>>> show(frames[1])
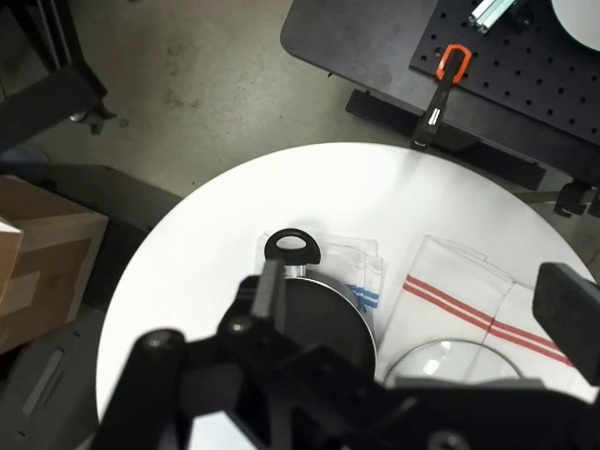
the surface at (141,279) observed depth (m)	0.869
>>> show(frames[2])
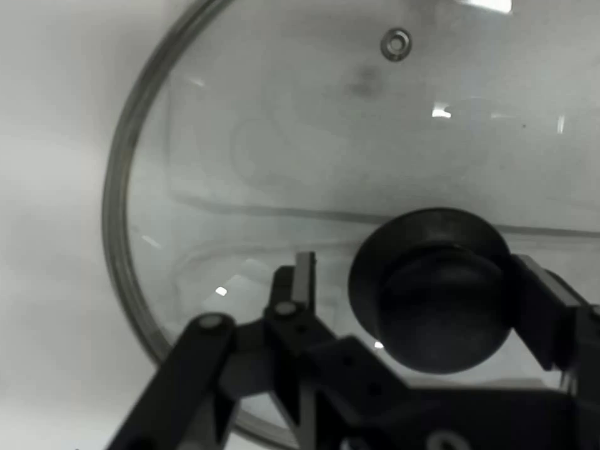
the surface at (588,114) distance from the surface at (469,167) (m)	0.049
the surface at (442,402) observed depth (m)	0.087
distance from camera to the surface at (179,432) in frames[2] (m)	0.084
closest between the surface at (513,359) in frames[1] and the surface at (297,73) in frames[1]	surface at (513,359) in frames[1]
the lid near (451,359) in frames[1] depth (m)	0.741
